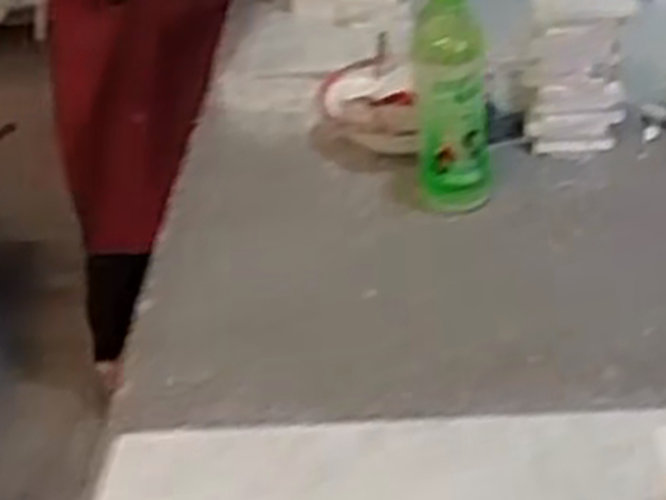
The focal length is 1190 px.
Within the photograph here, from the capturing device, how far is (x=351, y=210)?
1.095m

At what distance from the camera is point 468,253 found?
3.345 ft

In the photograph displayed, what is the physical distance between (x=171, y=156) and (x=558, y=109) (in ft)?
2.189

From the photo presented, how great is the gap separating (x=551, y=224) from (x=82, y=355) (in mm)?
1454

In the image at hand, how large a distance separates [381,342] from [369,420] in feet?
0.325

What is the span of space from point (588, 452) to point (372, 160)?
469 millimetres

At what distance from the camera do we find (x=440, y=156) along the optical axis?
1.049 metres

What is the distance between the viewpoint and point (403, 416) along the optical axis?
33.09 inches

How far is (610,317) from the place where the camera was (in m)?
0.931

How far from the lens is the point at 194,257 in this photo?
105.3 cm

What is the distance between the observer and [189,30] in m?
1.864

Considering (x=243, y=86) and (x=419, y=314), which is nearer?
(x=419, y=314)

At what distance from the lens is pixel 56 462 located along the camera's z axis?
6.835ft

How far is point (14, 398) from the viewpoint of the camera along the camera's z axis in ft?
7.238

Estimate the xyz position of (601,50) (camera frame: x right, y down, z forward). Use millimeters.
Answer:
(253, -188, 1103)

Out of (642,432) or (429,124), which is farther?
(429,124)

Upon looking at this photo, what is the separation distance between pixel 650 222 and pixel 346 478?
0.412 m

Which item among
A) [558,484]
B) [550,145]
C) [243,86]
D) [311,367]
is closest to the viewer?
[558,484]

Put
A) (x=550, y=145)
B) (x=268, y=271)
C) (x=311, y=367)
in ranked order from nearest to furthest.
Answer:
(x=311, y=367) < (x=268, y=271) < (x=550, y=145)

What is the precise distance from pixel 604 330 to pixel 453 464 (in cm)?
19.6

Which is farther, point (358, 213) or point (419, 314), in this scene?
point (358, 213)

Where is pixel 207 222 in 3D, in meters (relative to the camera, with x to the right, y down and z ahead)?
(-0.116, -0.025, 1.116)

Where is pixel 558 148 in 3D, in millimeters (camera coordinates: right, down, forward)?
(222, -100, 1155)
